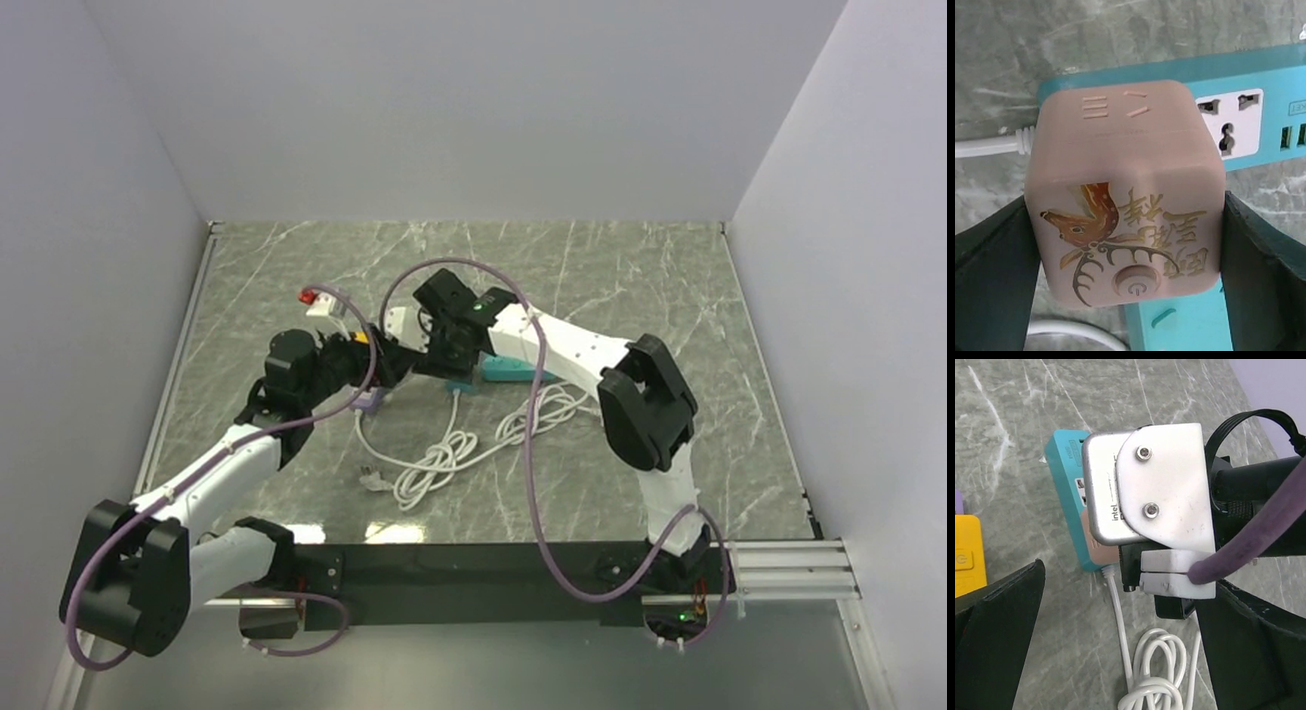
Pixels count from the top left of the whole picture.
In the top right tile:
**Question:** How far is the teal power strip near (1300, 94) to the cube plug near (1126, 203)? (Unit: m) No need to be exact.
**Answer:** I get 0.12 meters.

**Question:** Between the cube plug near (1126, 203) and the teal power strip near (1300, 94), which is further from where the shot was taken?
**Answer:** It would be the teal power strip.

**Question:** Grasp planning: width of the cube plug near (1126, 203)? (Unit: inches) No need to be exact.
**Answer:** 2 inches

